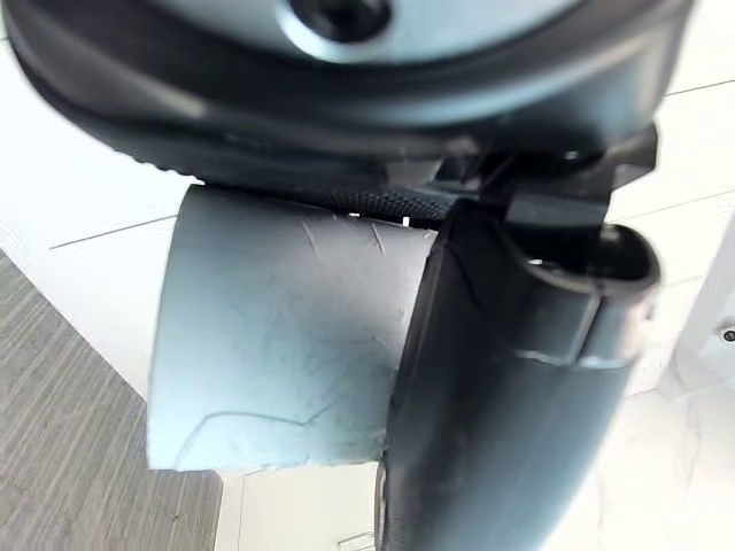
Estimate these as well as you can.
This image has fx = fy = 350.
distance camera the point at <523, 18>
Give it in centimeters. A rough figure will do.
4 cm
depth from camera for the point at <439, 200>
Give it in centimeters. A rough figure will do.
7 cm
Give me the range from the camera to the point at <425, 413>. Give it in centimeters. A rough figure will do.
7 cm
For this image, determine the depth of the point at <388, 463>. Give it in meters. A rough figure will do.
0.08 m
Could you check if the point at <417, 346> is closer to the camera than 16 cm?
Yep
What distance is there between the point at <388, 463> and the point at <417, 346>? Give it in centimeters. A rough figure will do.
3 cm
